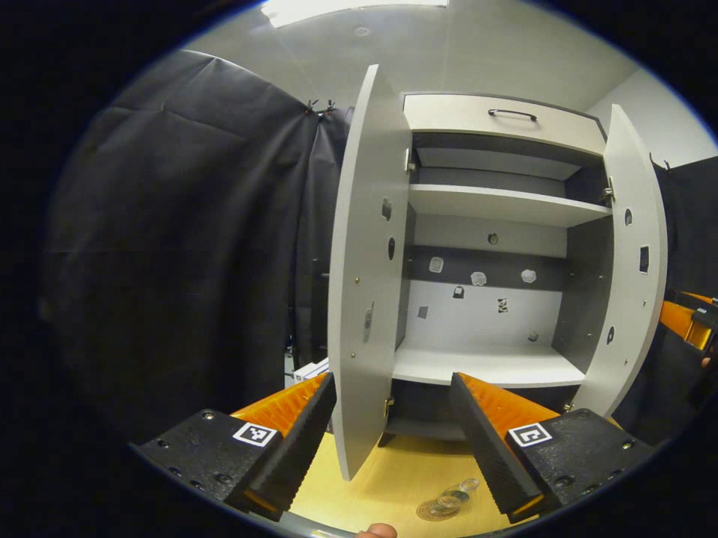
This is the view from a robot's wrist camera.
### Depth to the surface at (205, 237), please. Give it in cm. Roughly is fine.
52 cm

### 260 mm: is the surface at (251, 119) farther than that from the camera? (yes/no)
yes

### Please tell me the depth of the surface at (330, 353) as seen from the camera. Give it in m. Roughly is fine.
0.22 m

